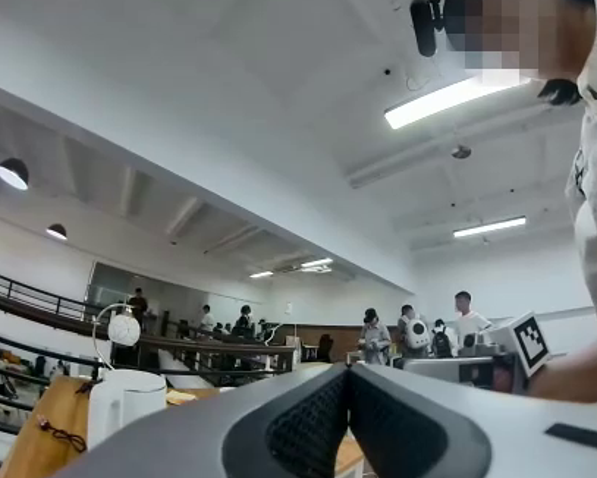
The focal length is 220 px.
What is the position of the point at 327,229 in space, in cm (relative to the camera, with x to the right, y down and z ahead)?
(37.0, -12.5, 280.9)

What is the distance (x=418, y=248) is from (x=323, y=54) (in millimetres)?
4282

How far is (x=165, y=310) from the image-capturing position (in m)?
5.702

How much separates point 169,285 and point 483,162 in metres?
7.594

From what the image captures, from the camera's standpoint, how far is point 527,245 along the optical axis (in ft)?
9.992

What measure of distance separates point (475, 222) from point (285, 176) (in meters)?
3.669

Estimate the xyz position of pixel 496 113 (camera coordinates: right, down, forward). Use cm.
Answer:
(229.1, -161.0, 184.7)

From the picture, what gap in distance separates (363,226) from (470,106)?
89.29 inches

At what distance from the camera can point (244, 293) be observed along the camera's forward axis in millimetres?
6558

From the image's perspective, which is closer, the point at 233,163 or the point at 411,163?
the point at 233,163

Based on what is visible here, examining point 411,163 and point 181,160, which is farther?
point 411,163

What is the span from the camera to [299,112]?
104.15 inches

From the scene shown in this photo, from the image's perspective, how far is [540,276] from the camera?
270.9 centimetres

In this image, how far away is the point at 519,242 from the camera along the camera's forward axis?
3.180 m

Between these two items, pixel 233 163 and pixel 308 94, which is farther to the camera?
pixel 308 94

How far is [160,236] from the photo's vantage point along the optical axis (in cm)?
601.4

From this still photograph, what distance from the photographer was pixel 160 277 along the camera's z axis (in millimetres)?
5786

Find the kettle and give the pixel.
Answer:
(126, 405)
